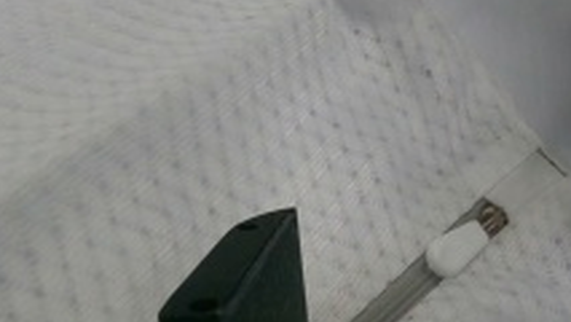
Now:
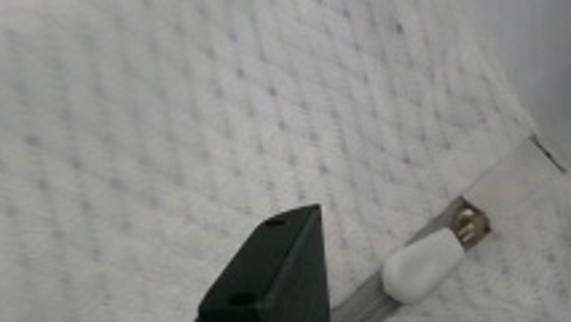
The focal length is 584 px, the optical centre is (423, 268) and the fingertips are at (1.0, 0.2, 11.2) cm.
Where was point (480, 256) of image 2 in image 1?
[501, 242]
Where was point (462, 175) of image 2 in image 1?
[483, 181]
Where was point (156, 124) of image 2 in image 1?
[256, 152]
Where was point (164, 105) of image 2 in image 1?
[261, 138]
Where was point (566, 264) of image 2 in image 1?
out of view
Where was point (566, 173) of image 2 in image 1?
[567, 176]
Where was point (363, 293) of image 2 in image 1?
[412, 271]
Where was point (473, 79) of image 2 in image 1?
[487, 107]
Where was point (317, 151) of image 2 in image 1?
[372, 167]
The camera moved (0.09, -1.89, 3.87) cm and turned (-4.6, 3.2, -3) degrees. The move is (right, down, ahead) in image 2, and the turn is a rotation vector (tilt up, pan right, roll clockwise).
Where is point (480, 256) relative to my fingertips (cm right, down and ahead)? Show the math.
In image 1: (501, 242)
Lens distortion: small
Corrected for the turn = (501, 242) rotated by (4.6, -3.2, 3) degrees = (471, 198)
Disparity in y = 198 - 256 = -58 px
Pixels from centre = 198 - 268 = -70 px
Depth = (focal length * move down - pixels from centre * move ahead) / disparity = (584 * (-1.89) - (-70) * 3.87) / (-58) = (-1103.76 - (-270.9)) / (-58) = -832.86 / (-58) = 14.4 cm
Right of the camera = (x - centre x) * depth / focal length = (480 - 423) * 14.4 / 584 = 1.4 cm
Down from the camera = (y - centre y) * depth / focal length = (256 - 268) * 14.4 / 584 = -0.3 cm
Offset = (right, down, depth) - fingertips = (1.4, -0.3, 14.4) - (1.0, 0.2, 11.2) = (0.4, -0.5, 3.2) cm
Between the fingers? no
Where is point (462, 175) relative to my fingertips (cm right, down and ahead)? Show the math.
In image 1: (483, 181)
Lens distortion: small
Corrected for the turn = (483, 181) rotated by (4.6, -3.2, 3) degrees = (457, 135)
Disparity in y = 135 - 175 = -40 px
Pixels from centre = 135 - 268 = -133 px
Depth = (focal length * move down - pixels from centre * move ahead) / disparity = (584 * (-1.89) - (-133) * 3.87) / (-40) = (-1103.76 - (-514.71)) / (-40) = -589.05 / (-40) = 14.7 cm
Right of the camera = (x - centre x) * depth / focal length = (462 - 423) * 14.7 / 584 = 1.0 cm
Down from the camera = (y - centre y) * depth / focal length = (175 - 268) * 14.7 / 584 = -2.3 cm
Offset = (right, down, depth) - fingertips = (1.0, -2.3, 14.7) - (1.0, 0.2, 11.2) = (0.0, -2.5, 3.5) cm
Between the fingers? no
